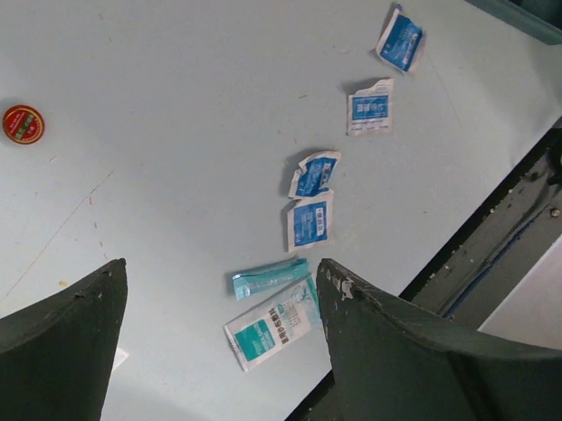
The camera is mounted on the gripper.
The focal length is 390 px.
From the wrist camera's view, which side of the sachets located at column 311, row 222 faces away from the gripper: left or right? Answer in JSON.
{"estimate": "right"}

If you read the photo like a line of Hebrew text, does the tin located at column 23, row 123 come after or before the middle? Answer in JSON.
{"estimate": "after"}

